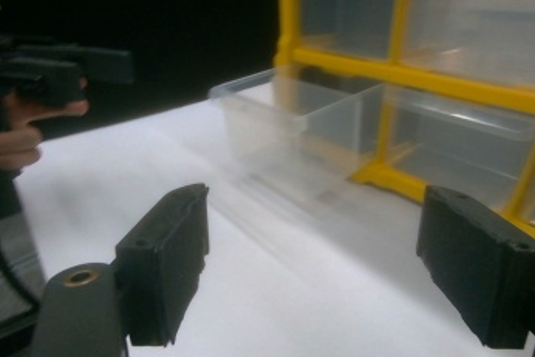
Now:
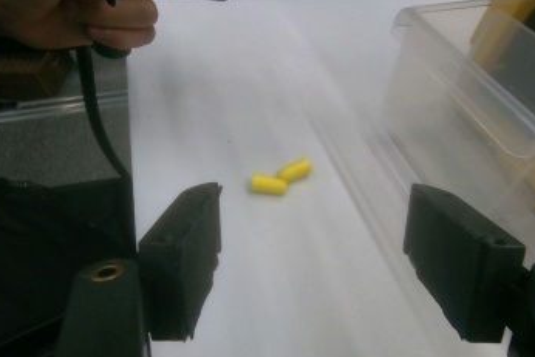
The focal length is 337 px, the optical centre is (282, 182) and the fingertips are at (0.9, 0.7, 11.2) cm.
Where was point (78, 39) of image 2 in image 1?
out of view
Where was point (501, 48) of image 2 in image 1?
[296, 97]
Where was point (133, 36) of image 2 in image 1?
[22, 157]
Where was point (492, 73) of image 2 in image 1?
[302, 114]
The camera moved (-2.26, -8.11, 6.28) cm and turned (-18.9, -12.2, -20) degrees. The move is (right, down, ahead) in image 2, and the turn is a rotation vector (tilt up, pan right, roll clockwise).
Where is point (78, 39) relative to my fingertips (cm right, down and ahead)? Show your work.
In image 1: out of view, so can't triangulate
Estimated depth ≈ 23.0 cm
Right of the camera ≈ -14.1 cm
Down from the camera ≈ -9.9 cm
Offset = (right, down, depth) - fingertips = (-14.1, -9.9, 23.0) - (0.9, 0.7, 11.2) = (-15.0, -10.6, 11.8) cm
Between the fingers? no
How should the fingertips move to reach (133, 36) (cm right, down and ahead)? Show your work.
In image 1: (22, 157)
Lens distortion: small
Corrected for the turn = (22, 157) rotated by (18.9, 12.2, 20) degrees = (140, -27)
Disparity in y = -27 - 36 = -63 px
Pixels from centre = -27 - 182 = -209 px
Depth = (focal length × move down - pixels from centre × move ahead) / disparity = (337 × (-8.11) - (-209) × 6.28) / (-63) = (-2733.07 - (-1312.52)) / (-63) = -1420.55 / (-63) = 22.5 cm
Right of the camera = (x - centre x) × depth / focal length = (133 - 282) × 22.5 / 337 = -9.9 cm
Down from the camera = (y - centre y) × depth / focal length = (36 - 182) × 22.5 / 337 = -9.7 cm
Offset = (right, down, depth) - fingertips = (-9.9, -9.7, 22.5) - (0.9, 0.7, 11.2) = (-10.8, -10.4, 11.3) cm
Between the fingers? no
